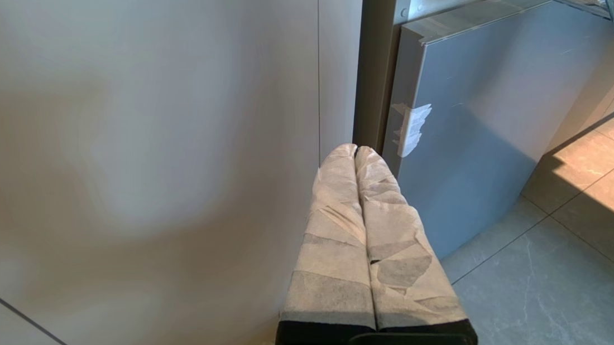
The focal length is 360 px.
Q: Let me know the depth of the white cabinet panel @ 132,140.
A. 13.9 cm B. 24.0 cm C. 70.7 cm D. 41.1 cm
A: D
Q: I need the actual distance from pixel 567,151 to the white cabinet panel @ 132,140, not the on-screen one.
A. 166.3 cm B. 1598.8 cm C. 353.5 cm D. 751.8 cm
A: A
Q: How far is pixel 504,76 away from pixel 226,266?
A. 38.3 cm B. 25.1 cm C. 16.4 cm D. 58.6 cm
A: D
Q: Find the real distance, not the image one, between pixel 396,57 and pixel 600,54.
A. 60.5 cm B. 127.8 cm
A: A
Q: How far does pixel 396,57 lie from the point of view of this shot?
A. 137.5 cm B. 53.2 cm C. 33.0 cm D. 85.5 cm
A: B
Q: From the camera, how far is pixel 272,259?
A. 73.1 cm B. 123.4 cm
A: A
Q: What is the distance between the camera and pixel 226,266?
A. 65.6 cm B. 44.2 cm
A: A
